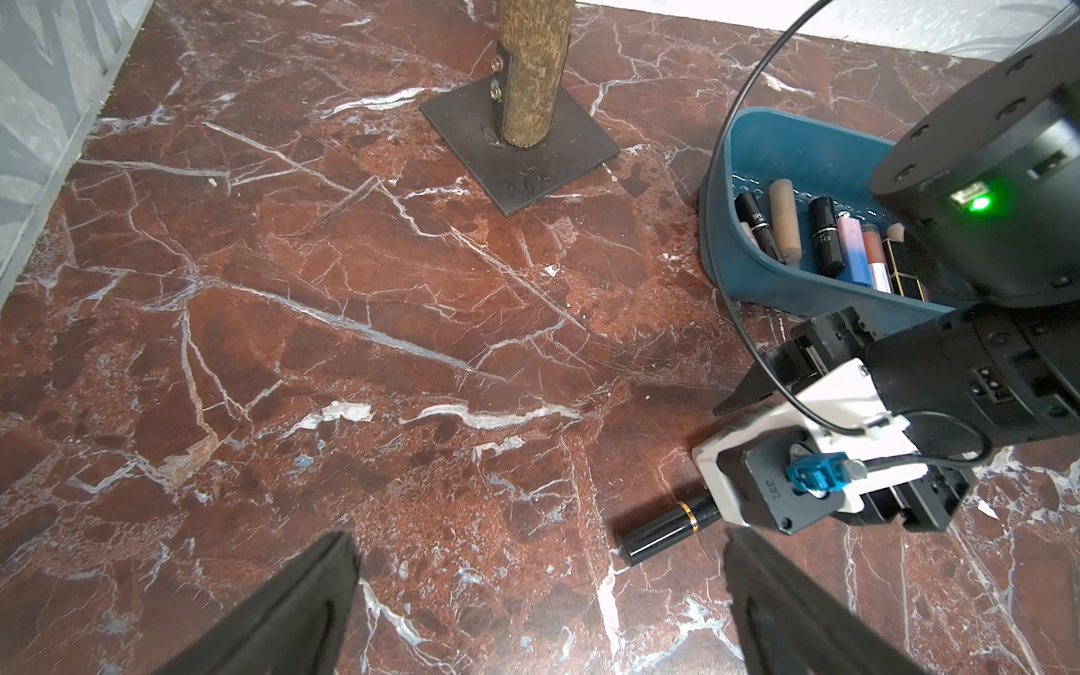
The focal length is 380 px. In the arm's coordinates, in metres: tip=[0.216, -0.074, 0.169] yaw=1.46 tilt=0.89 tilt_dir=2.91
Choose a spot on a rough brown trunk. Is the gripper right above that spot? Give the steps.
Rough brown trunk: at (534, 31)
Spot straight below the gripper: (498, 527)
Error right in the picture ≈ 0.007 m
Error up in the picture ≈ 0.303 m
Picture right, in the arm's axes = (cos(yaw), sin(yaw)) = (cos(1.46), sin(1.46)) = (0.111, 0.994)
Picture up, in the arm's axes = (-sin(yaw), cos(yaw)) = (-0.994, 0.111)
Move = error right * picture right + error up * picture up = 0.007 * (0.111, 0.994) + 0.303 * (-0.994, 0.111) = (-0.300, 0.041) m
New position = tip + move = (0.216, -0.074) + (-0.300, 0.041) = (-0.084, -0.033) m
Distance to move = sqrt((-0.300)^2 + 0.041^2) = 0.303 m
Lined up (within 0.02 m)? 0.303 >= 0.02, so no
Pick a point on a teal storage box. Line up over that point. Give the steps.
Teal storage box: at (778, 146)
Spot straight below the gripper: (498, 527)
Error right in the picture ≈ 0.249 m
Error up in the picture ≈ 0.305 m
Picture right, in the arm's axes = (cos(yaw), sin(yaw)) = (cos(1.46), sin(1.46)) = (0.111, 0.994)
Picture up, in the arm's axes = (-sin(yaw), cos(yaw)) = (-0.994, 0.111)
Move = error right * picture right + error up * picture up = 0.249 * (0.111, 0.994) + 0.305 * (-0.994, 0.111) = (-0.276, 0.281) m
New position = tip + move = (0.216, -0.074) + (-0.276, 0.281) = (-0.060, 0.207) m
Distance to move = sqrt((-0.276)^2 + 0.281^2) = 0.394 m
Lined up before moving (within 0.02 m)? 0.394 >= 0.02, so no
